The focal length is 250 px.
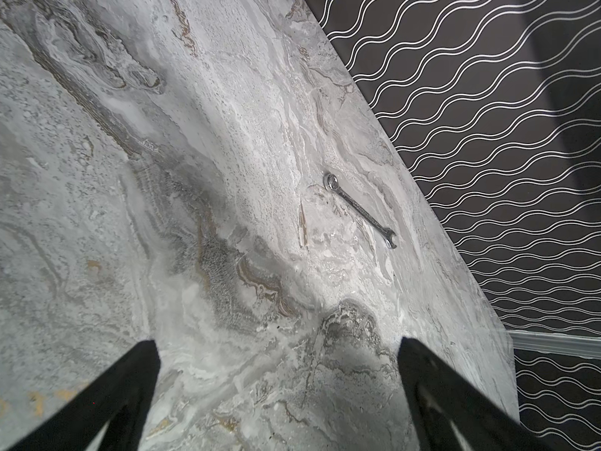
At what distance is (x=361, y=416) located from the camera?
0.302 m

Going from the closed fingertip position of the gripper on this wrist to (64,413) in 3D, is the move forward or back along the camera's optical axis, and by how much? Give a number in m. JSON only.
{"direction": "back", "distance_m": 0.027}

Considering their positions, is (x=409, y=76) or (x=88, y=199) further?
(x=409, y=76)

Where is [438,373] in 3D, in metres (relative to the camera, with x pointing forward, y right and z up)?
(0.080, 0.040, -0.040)

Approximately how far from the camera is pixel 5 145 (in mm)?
131

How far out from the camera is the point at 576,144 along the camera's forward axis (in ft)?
1.453

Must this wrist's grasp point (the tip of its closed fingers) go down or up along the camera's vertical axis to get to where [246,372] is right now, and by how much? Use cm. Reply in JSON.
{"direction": "down", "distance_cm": 6.8}

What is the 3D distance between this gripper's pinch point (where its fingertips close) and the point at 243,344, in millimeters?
135

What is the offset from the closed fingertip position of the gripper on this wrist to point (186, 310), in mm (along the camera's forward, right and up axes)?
(91, -79, -14)

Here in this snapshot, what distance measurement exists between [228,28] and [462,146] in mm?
459

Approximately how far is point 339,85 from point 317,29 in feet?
0.289

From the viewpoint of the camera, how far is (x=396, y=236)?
1.447ft

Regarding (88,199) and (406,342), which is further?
(88,199)

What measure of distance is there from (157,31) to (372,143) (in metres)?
0.345

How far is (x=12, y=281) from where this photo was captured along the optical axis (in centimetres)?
12.7

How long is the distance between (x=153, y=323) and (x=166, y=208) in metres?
0.078

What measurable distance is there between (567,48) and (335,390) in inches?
20.33

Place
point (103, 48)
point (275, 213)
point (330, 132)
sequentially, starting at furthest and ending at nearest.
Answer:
point (330, 132) → point (275, 213) → point (103, 48)

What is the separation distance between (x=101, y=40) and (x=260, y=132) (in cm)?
14.7

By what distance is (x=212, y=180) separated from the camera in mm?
218

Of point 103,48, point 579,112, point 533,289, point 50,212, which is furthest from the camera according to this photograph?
point 533,289

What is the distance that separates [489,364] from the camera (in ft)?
2.077

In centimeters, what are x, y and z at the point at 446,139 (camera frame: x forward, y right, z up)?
(50.4, 27.9, 15.6)

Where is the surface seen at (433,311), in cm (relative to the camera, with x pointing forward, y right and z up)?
(48.4, 23.7, -14.2)

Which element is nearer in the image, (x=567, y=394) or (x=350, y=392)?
(x=350, y=392)

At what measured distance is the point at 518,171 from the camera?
50.3 cm

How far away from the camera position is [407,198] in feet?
1.623
